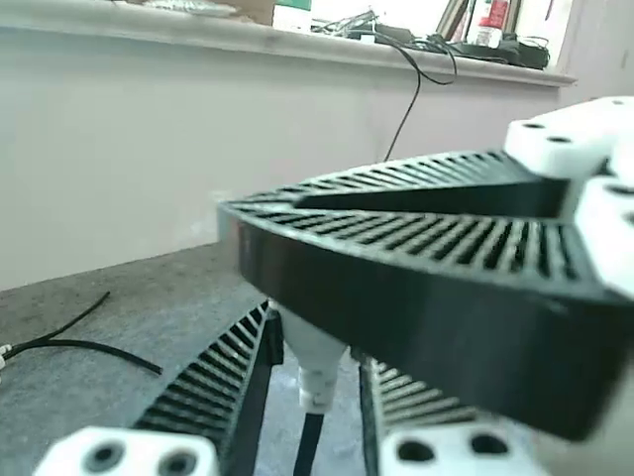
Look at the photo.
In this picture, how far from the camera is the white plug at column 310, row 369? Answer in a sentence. The camera sees the white plug at column 310, row 369 at a depth of 12.8 centimeters.
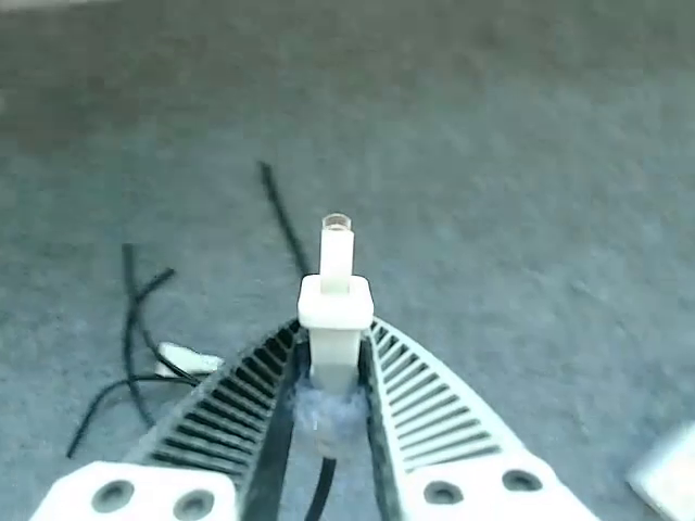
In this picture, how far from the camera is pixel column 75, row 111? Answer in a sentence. The camera sees pixel column 75, row 111 at a depth of 37.9 centimeters.
